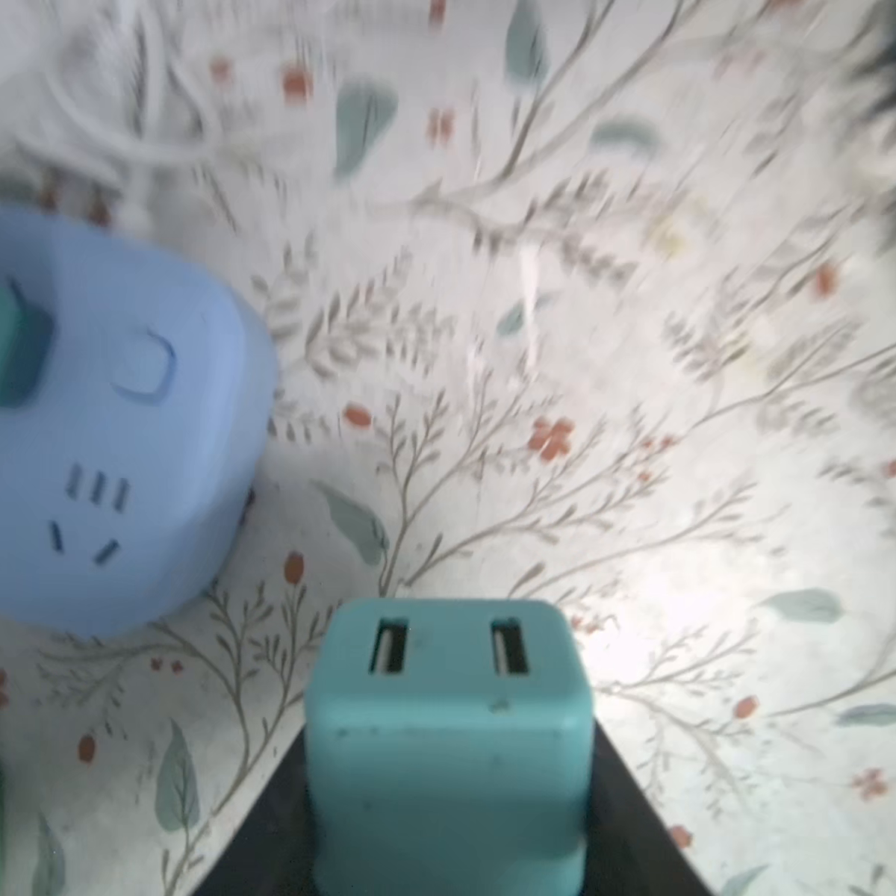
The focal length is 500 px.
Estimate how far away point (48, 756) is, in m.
0.157
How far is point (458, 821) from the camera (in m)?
0.068
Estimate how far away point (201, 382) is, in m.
0.132
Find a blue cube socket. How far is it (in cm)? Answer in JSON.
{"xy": [448, 692], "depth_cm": 6.7}
